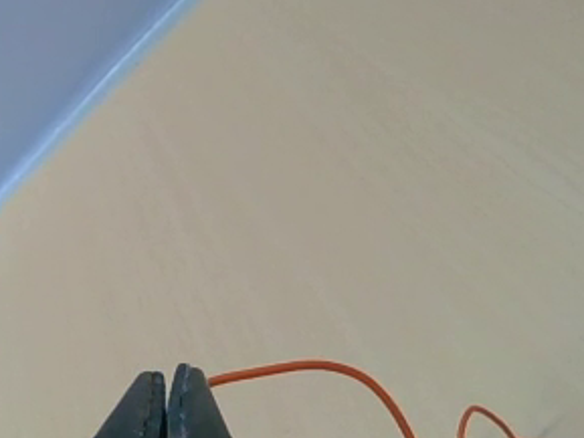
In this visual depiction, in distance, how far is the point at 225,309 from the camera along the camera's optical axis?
39.3 cm

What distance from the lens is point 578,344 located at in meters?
0.275

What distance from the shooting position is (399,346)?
1.045 ft

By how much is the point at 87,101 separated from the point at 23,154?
0.075 metres

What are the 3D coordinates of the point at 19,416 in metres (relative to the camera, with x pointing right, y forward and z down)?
(-0.161, 0.449, 0.116)

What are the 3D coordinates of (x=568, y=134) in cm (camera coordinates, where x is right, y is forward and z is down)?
(10.7, 32.9, -3.2)

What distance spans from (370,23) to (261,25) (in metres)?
0.100

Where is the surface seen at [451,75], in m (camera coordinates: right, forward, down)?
(0.073, 0.391, -0.066)

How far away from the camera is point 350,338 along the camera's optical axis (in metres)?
0.335

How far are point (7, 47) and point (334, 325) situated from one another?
39.9cm

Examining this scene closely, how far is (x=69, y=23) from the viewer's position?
0.618 m

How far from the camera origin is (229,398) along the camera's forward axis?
35.6 centimetres

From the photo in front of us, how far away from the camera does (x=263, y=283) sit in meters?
0.387

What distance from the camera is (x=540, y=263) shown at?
0.992 ft

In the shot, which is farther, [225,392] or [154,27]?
[154,27]

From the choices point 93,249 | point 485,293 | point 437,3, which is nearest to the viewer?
point 485,293

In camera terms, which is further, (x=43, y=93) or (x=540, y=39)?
(x=43, y=93)

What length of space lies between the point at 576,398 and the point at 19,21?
0.497 m

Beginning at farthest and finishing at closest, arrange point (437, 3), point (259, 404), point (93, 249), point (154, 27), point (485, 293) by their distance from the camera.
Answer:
point (154, 27) → point (93, 249) → point (437, 3) → point (259, 404) → point (485, 293)

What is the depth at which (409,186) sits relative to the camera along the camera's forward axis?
0.365m

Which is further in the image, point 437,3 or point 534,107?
point 437,3

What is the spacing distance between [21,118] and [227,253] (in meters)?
0.310

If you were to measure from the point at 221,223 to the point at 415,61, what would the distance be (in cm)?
12.9
